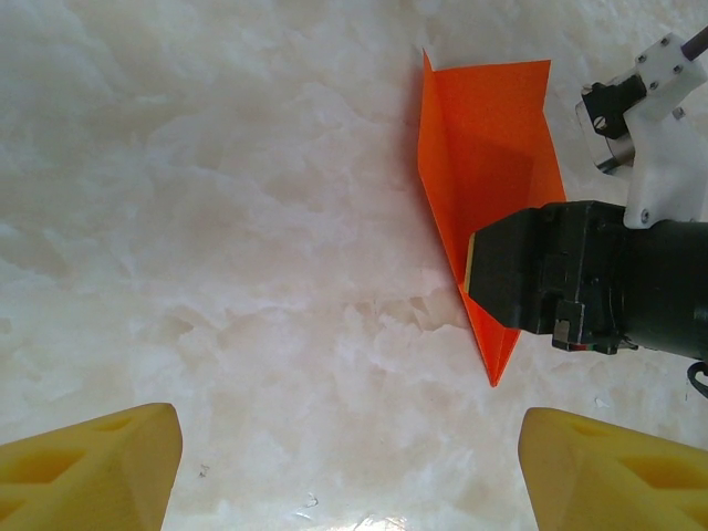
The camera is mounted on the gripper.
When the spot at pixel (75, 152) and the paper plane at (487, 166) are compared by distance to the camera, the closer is the spot at pixel (75, 152).
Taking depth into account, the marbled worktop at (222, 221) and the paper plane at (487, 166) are 16.7cm apart.
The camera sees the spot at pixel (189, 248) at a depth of 20.5cm.
